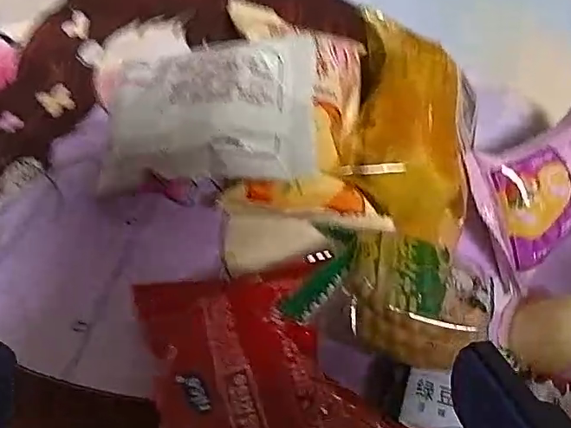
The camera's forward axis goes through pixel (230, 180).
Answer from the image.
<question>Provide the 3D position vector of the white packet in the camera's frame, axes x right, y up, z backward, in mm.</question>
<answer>(-2, 28, -175)</answer>
